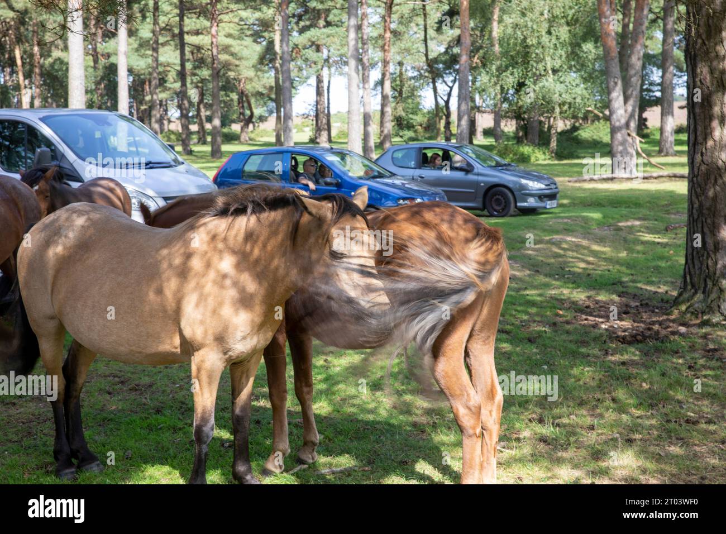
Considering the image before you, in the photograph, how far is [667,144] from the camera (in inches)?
1380

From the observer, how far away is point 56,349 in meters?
4.33

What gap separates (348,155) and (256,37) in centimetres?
3912

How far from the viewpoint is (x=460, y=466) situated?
14.9 feet

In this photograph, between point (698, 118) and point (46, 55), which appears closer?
point (698, 118)

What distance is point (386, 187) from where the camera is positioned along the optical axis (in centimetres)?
1355

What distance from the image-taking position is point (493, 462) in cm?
406

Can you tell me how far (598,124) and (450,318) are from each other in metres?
48.2

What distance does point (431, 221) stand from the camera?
13.5 feet

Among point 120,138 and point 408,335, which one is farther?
point 120,138

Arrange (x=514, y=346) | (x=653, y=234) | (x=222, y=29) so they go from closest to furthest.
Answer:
1. (x=514, y=346)
2. (x=653, y=234)
3. (x=222, y=29)

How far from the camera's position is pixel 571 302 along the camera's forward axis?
29.0ft

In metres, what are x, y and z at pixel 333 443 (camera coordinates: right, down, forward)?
(-0.22, 1.31, 4.95)

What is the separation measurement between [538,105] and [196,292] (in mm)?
34299

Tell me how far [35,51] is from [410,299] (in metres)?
49.3

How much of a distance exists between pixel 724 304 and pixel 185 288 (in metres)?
6.41

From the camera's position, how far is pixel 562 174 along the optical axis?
2825cm

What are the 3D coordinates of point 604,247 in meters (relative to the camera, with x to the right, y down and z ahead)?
(4.54, -0.37, 12.54)

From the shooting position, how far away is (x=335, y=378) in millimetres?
6336

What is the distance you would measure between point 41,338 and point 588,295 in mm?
7128

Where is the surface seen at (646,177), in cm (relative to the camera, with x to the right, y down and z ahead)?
(1035, -327, 2438)

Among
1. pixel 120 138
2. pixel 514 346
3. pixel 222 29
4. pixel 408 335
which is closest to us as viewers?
pixel 408 335

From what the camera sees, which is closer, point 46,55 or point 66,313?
point 66,313
